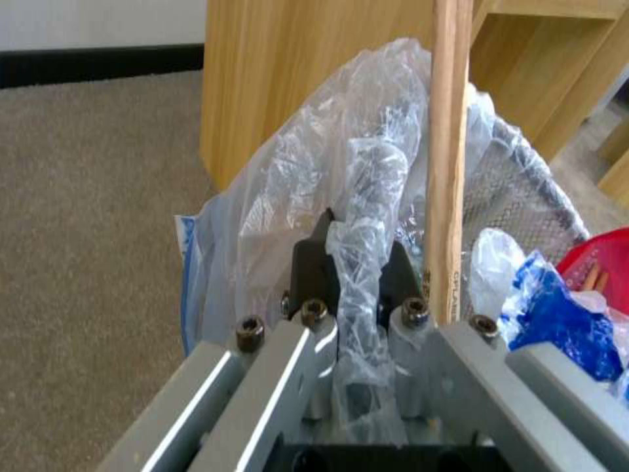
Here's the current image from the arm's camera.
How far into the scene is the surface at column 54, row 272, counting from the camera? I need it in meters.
Approximately 0.421 m.
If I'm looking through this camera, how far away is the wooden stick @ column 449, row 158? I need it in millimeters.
Maybe 127 mm.
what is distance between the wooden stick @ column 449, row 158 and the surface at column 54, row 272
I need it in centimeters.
Somewhere around 50.1 cm.
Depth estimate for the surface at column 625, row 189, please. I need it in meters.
That's 1.128 m.
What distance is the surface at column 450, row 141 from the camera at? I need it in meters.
I'd estimate 0.127 m.
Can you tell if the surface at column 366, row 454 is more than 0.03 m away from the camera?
yes
